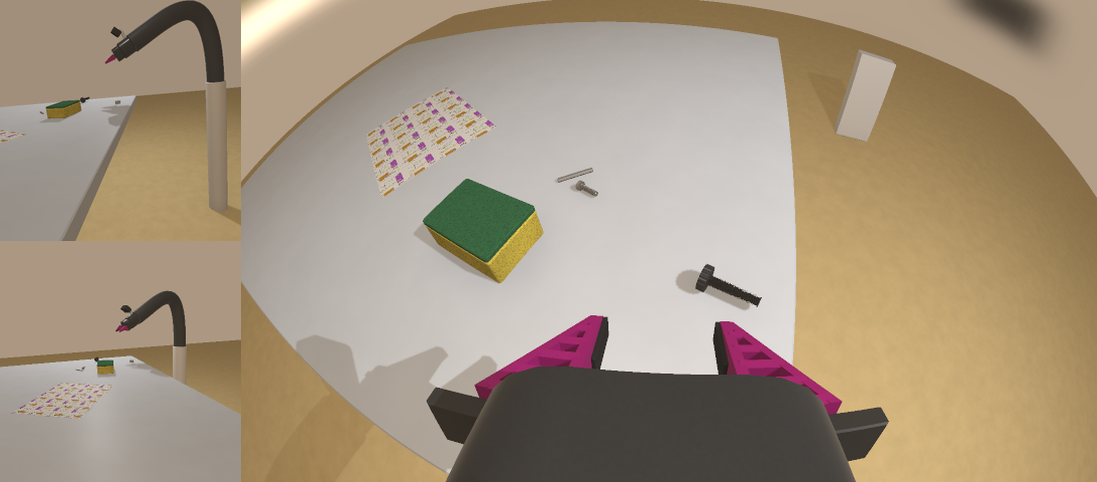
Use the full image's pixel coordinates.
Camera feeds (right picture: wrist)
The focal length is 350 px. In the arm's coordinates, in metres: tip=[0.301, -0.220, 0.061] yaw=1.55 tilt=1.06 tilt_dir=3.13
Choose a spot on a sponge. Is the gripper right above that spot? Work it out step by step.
Sponge: at (485, 228)
Where the gripper would land if lowered straight down: (661, 415)
Error right in the image ≈ -0.170 m
Error up in the image ≈ 0.139 m
Image right, in the arm's axes = (cos(yaw), sin(yaw)) = (cos(1.55), sin(1.55)) = (0.021, 1.000)
Image up, in the arm's axes = (-sin(yaw), cos(yaw)) = (-1.000, 0.021)
Move = error right × image right + error up × image up = -0.170 × (0.021, 1.000) + 0.139 × (-1.000, 0.021) = (-0.143, -0.167) m
Goal = tip + move = (0.301, -0.220) + (-0.143, -0.167) = (0.158, -0.387) m
Length of the move = √((-0.143)² + (-0.167)²) = 0.220 m
Lined up (within 0.02 m)? 0.220 ≥ 0.02, so no
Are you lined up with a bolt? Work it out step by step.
Bolt: at (723, 284)
Where the gripper would land if lowered straight down: (661, 415)
Error right in the image ≈ 0.047 m
Error up in the image ≈ 0.106 m
Image right, in the arm's axes = (cos(yaw), sin(yaw)) = (cos(1.55), sin(1.55)) = (0.021, 1.000)
Image up, in the arm's axes = (-sin(yaw), cos(yaw)) = (-1.000, 0.021)
Move = error right × image right + error up × image up = 0.047 × (0.021, 1.000) + 0.106 × (-1.000, 0.021) = (-0.105, 0.049) m
Goal = tip + move = (0.301, -0.220) + (-0.105, 0.049) = (0.196, -0.171) m
Length of the move = √((-0.105)² + 0.049²) = 0.116 m
Lined up (within 0.02 m)? 0.116 ≥ 0.02, so no
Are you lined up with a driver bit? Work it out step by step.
Driver bit: at (575, 174)
Where the gripper would land if lowered straight down: (661, 415)
Error right in the image ≈ -0.112 m
Error up in the image ≈ 0.257 m
Image right, in the arm's axes = (cos(yaw), sin(yaw)) = (cos(1.55), sin(1.55)) = (0.021, 1.000)
Image up, in the arm's axes = (-sin(yaw), cos(yaw)) = (-1.000, 0.021)
Move = error right × image right + error up × image up = -0.112 × (0.021, 1.000) + 0.257 × (-1.000, 0.021) = (-0.259, -0.107) m
Goal = tip + move = (0.301, -0.220) + (-0.259, -0.107) = (0.042, -0.327) m
Length of the move = √((-0.259)² + (-0.107)²) = 0.280 m
Lined up (within 0.02 m)? 0.280 ≥ 0.02, so no
